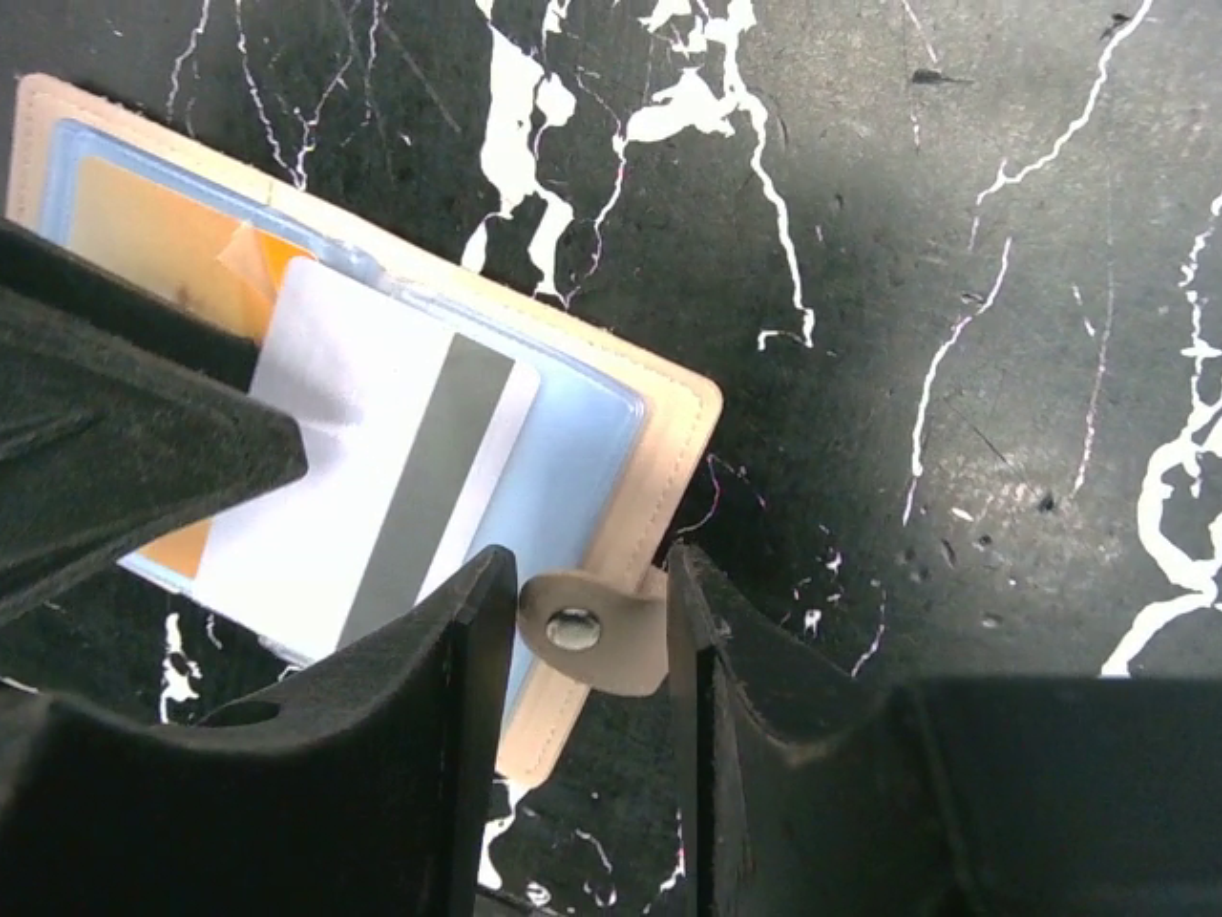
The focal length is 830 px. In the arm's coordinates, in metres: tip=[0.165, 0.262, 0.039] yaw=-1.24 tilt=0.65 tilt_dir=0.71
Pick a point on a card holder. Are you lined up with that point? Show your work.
Card holder: pixel (63, 115)
Where the gripper would land if it went straight down: (588, 562)
Error right in the picture ~ -0.120 m
Error up in the picture ~ 0.082 m
Picture right, in the arm's axes = (cos(yaw), sin(yaw)) = (cos(-1.24), sin(-1.24)) = (0.325, -0.946)
Picture up, in the arm's axes = (-sin(yaw), cos(yaw)) = (0.946, 0.325)
Move = error right * picture right + error up * picture up = -0.120 * (0.325, -0.946) + 0.082 * (0.946, 0.325) = (0.039, 0.140) m
Target = tip + move = (0.165, 0.262) + (0.039, 0.140) = (0.204, 0.402) m
Length of the move = sqrt(0.039**2 + 0.140**2) = 0.145 m
Lined up (within 0.02 m)? 0.145 >= 0.02, so no
